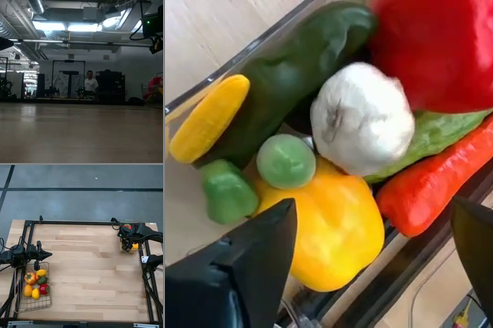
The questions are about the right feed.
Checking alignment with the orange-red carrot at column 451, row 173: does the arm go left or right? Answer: right
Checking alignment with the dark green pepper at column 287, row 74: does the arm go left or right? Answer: left
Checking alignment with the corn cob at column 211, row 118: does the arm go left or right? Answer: left
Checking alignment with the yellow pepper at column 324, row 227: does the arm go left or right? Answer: left
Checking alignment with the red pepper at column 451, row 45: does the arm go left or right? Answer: right
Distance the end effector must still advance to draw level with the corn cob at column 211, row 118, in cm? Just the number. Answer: 3.8
